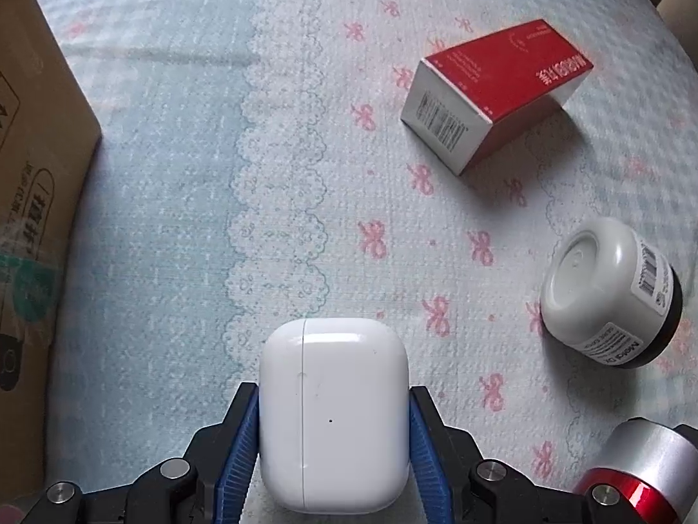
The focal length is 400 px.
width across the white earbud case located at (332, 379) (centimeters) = 4.3
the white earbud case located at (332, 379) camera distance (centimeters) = 10.9
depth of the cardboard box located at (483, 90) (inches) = 5.4
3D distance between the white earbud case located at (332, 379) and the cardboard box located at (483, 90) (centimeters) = 12.5
